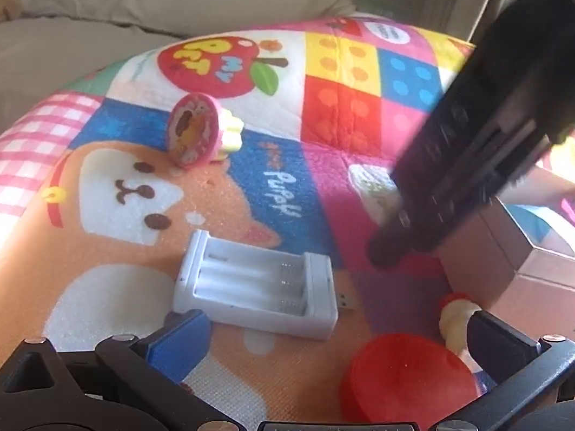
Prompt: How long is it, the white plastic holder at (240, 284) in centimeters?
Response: 7.5 cm

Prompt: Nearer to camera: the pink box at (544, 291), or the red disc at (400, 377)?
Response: The red disc

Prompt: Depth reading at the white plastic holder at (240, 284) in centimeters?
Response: 19.0 cm

